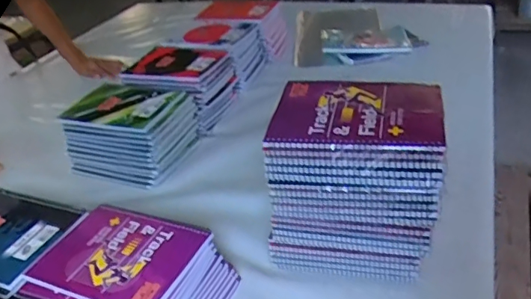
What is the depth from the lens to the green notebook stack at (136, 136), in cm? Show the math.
Edge pixels: (63, 131), (198, 131)
True size across the view ≈ 26.5 cm
Size in the image = 198 - 63 = 135 px
Focal length ≈ 490 px
Depth = focal length * true size / size in the image = 490 * 26.5 / 135 = 96.2 cm
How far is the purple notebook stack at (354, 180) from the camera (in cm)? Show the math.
Edge pixels: (353, 82), (353, 275)
True size across the view ≈ 25.4 cm
Size in the image = 275 - 82 = 193 px
Depth = focal length * true size / size in the image = 490 * 25.4 / 193 = 64.5 cm
